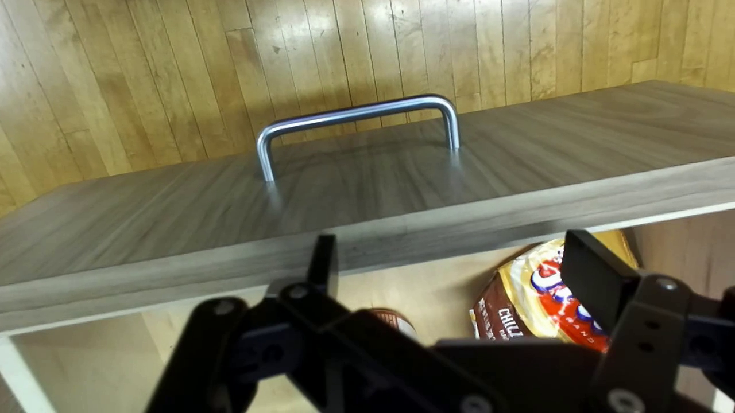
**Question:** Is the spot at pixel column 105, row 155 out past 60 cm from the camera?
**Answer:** Yes

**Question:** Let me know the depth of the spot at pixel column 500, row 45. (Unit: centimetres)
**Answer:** It's 92 cm away.

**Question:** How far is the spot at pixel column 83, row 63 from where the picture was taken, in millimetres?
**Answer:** Around 873 mm.

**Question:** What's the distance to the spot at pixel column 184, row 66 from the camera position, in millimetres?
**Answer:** It's about 889 mm away.

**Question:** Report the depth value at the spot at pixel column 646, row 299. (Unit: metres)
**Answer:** Maybe 0.10 m.

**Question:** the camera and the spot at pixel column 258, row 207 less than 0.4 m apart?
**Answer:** Yes

